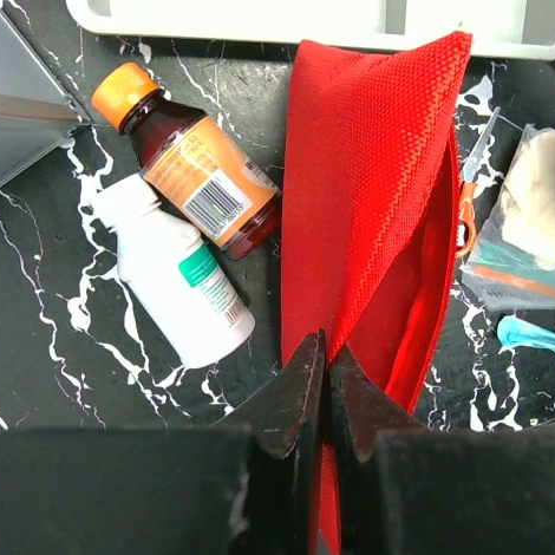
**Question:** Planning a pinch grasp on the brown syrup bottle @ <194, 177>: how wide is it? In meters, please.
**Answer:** 0.041

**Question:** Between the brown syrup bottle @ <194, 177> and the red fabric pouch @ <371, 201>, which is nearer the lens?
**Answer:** red fabric pouch

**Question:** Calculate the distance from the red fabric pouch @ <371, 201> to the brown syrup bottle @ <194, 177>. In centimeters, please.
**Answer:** 12.5

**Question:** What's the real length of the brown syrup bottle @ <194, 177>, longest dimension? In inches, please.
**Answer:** 3.9

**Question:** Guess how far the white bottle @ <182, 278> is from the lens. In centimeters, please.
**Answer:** 22.4

